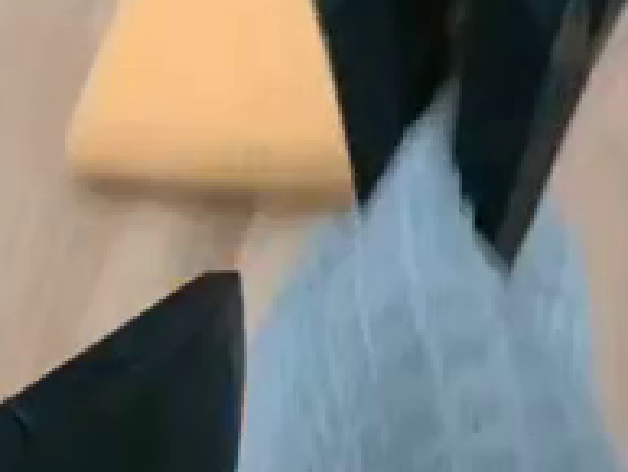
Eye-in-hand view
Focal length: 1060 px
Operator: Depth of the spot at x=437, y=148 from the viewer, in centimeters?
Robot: 13.9 centimetres
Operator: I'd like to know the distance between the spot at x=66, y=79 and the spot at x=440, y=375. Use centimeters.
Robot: 31.9 centimetres
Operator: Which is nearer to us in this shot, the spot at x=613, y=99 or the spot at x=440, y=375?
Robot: the spot at x=440, y=375
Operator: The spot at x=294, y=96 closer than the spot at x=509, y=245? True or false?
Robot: false
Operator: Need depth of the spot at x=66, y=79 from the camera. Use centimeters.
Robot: 42.5 centimetres
